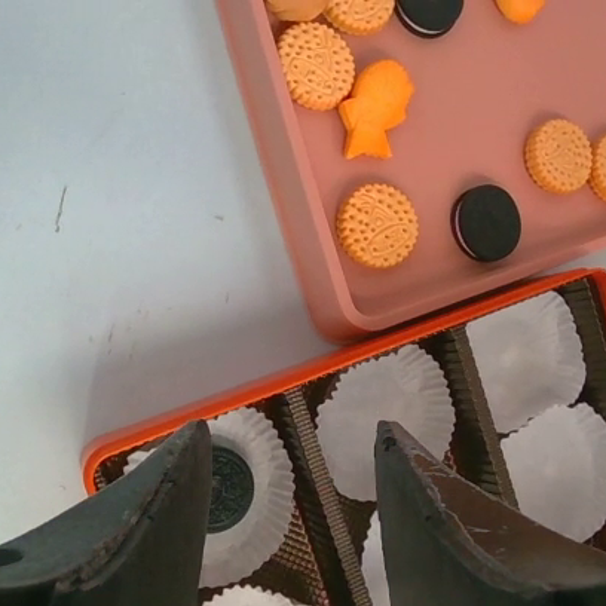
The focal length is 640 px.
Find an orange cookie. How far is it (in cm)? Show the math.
Position in the image: (376, 222)
Endpoints: (377, 184), (377, 268)
Size in pixels = 268 − 184 = 84 px
Real size ≈ 4.7 cm
Distance = focal length × real size ÷ size in pixels = 640 × 4.7 ÷ 84 = 35.8 cm
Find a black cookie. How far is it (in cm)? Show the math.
Position in the image: (486, 211)
Endpoints: (474, 187), (498, 259)
Size in pixels = √((498 − 474)² + (259 − 187)²) = 76 px
Real size ≈ 4.6 cm
Distance = focal length × real size ÷ size in pixels = 640 × 4.6 ÷ 76 = 38.7 cm
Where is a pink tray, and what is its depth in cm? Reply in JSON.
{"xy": [502, 75], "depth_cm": 40.8}
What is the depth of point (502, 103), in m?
0.41
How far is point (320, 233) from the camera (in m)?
0.34
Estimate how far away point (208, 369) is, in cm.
35.4
